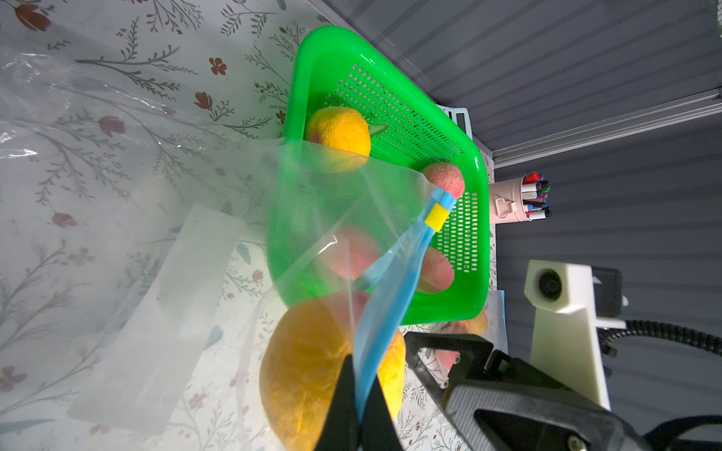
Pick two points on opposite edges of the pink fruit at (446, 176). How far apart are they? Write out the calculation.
Actual size: about 6.7 cm
Endpoints: (429, 165), (464, 188)
Apparent size = sqrt((464 - 429)^2 + (188 - 165)^2) = 42 px
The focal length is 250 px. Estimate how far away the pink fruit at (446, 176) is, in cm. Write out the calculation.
Depth = focal length * actual size / apparent size = 250 * 6.7 / 42 = 39.9 cm
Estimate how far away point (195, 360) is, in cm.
22.4
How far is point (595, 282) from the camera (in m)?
0.149
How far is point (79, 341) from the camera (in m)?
0.179
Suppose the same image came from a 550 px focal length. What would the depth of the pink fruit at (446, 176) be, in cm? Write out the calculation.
Depth = focal length * actual size / apparent size = 550 * 6.7 / 42 = 87.7 cm
